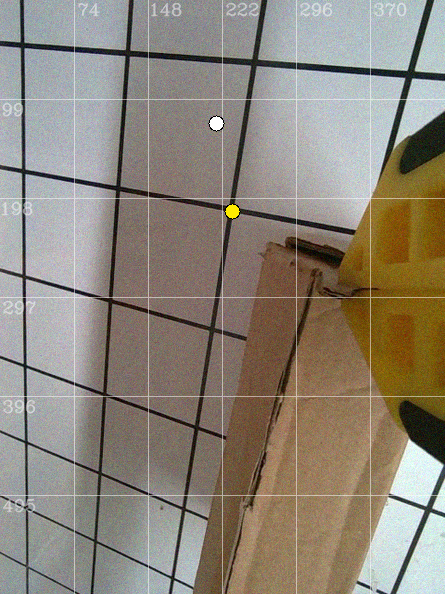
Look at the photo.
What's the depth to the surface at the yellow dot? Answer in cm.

Around 27.9 cm.

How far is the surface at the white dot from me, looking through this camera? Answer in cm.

Around 26.7 cm.

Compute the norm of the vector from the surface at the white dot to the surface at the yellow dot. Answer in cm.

Around 6.4 cm.

